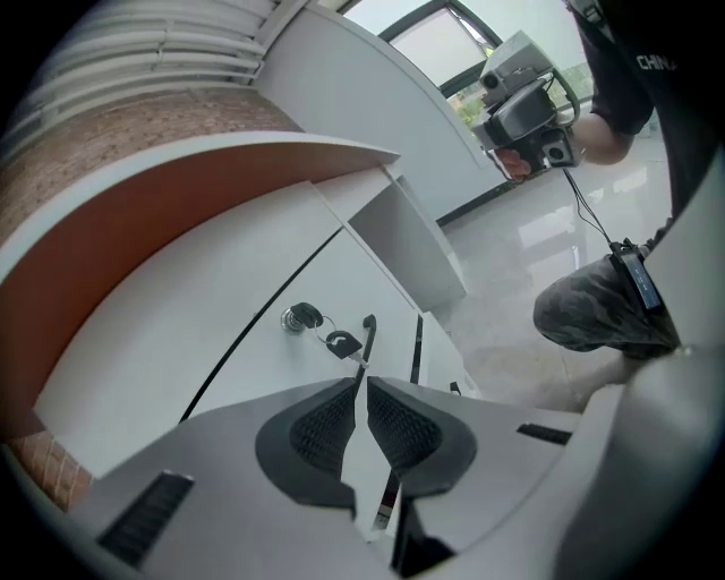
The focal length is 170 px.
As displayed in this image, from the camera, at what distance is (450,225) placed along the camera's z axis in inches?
61.92

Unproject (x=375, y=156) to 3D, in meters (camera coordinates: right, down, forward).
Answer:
(0.038, -0.362, 0.395)

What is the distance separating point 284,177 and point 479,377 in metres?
0.735

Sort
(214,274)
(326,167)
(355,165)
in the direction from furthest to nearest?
1. (355,165)
2. (326,167)
3. (214,274)

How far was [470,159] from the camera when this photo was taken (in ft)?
3.857

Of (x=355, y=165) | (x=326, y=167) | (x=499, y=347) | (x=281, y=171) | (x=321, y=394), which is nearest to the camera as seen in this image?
(x=321, y=394)

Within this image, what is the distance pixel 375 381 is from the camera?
0.097m

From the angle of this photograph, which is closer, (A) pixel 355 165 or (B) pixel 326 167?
(B) pixel 326 167

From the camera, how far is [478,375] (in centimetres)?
49.5

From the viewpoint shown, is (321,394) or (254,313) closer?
(321,394)

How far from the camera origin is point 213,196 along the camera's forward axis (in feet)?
0.294

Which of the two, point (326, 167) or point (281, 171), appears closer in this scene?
point (281, 171)

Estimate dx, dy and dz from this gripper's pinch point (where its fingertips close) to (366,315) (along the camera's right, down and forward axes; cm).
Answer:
(-0.2, -2.1, 10.0)

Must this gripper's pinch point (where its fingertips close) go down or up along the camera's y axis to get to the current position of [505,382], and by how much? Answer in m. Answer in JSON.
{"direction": "down", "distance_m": 0.246}

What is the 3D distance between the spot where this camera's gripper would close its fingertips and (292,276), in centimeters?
10.7

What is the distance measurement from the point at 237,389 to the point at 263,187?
0.176 metres

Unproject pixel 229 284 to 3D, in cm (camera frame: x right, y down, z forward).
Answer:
(-9.9, -0.4, 10.9)

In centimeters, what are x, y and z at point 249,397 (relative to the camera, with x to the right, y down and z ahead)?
(-7.5, 7.2, 9.1)

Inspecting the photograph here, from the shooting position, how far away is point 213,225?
4.30 inches

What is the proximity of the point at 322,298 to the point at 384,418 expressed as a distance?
12.0cm

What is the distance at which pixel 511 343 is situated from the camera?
486 millimetres

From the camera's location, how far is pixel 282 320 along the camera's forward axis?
0.131 meters

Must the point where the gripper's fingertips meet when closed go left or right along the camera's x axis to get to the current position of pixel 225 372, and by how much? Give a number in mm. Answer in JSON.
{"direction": "left", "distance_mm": 96}

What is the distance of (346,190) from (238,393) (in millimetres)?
347

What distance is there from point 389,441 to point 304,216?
0.223m

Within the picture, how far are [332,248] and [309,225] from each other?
0.039m

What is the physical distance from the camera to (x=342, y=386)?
9.2 centimetres
